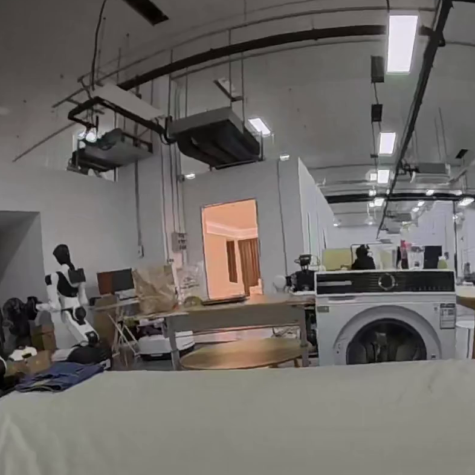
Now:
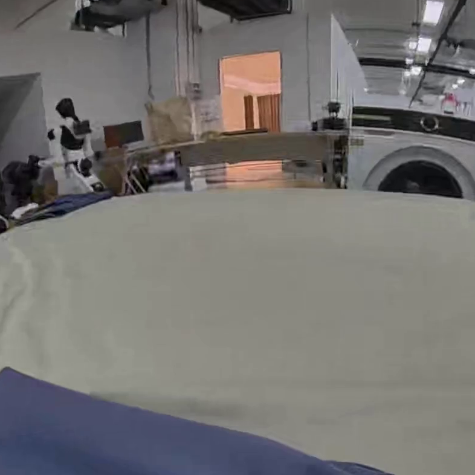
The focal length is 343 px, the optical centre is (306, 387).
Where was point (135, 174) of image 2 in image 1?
[127, 324]
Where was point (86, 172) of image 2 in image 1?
[80, 320]
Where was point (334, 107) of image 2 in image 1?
[305, 259]
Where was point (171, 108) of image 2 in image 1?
[156, 278]
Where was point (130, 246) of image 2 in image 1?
[122, 462]
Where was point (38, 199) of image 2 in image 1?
[36, 342]
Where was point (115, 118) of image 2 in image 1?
[108, 265]
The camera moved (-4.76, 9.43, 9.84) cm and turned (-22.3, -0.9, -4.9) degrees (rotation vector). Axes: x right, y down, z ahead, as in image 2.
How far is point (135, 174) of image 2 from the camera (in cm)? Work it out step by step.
Match in image 1: (127, 324)
Lens distortion: too large to triangulate
Depth by eye ≈ 344.5 cm
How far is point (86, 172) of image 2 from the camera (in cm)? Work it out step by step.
Match in image 1: (80, 320)
Lens distortion: too large to triangulate
Depth by eye ≈ 268.8 cm
